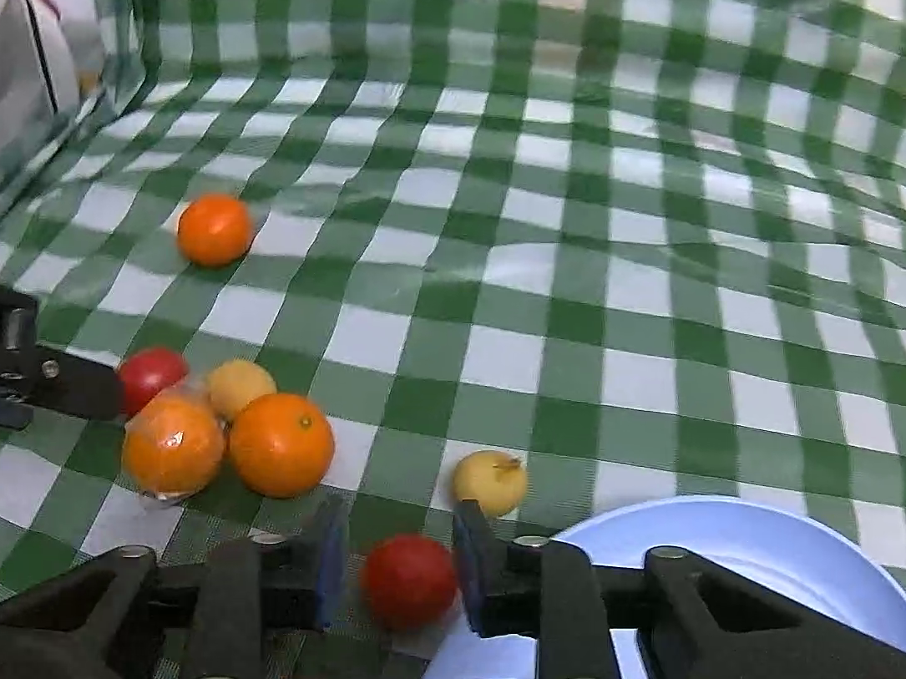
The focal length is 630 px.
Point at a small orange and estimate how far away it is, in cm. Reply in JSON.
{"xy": [283, 445], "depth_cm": 22.0}
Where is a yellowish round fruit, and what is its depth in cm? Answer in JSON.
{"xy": [492, 478], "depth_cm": 21.6}
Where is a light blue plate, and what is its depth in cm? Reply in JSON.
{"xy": [798, 558], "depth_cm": 18.7}
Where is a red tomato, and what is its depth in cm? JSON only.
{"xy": [408, 580], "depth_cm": 18.8}
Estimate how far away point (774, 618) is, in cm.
6.8
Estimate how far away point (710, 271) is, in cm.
30.7
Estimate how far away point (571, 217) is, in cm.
34.0
